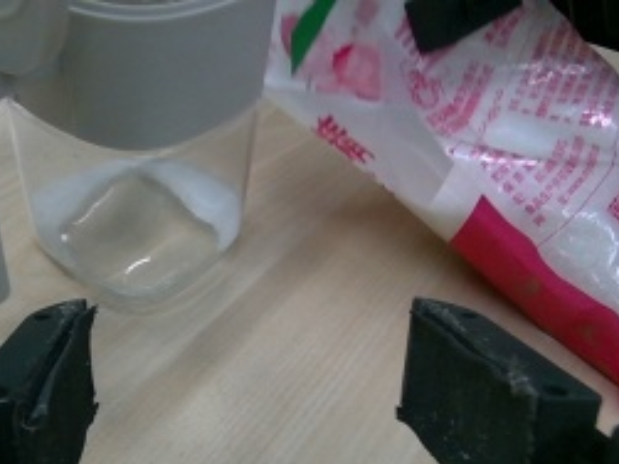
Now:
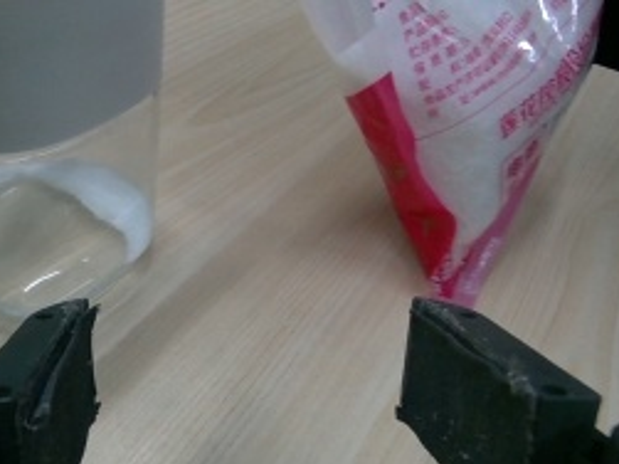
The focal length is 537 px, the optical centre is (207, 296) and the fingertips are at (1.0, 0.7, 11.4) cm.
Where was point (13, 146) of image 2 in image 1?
[144, 145]
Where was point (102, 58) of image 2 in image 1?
[220, 74]
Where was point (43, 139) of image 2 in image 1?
[160, 141]
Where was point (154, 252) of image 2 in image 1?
[241, 242]
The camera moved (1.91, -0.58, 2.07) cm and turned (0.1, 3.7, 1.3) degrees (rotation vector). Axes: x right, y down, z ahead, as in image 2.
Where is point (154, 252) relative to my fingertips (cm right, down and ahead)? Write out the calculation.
Match in image 1: (241, 242)
Lens distortion: small
With the camera's turn undone = (241, 242) rotated by (-0.1, -3.7, -1.3) degrees = (205, 243)
Shift in x = 205 − 154 = 51 px
Pixels from centre = 205 − 207 = -2 px
Depth = (focal length × move right − pixels from centre × move ahead) / shift = (537 × 1.91 − (-2) × 2.07) / 51 = (1025.67 − (-4.14)) / 51 = 1029.81 / 51 = 20.2 cm
Right of the camera = (x − centre x) × depth / focal length = (154 − 207) × 20.2 / 537 = -2.0 cm
Down from the camera = (y − centre y) × depth / focal length = (252 − 296) × 20.2 / 537 = -1.7 cm
Offset = (right, down, depth) − fingertips = (-2.0, -1.7, 20.2) − (1.0, 0.7, 11.4) = (-3.0, -2.4, 8.8) cm
Would closing now pinch that exact spot? no
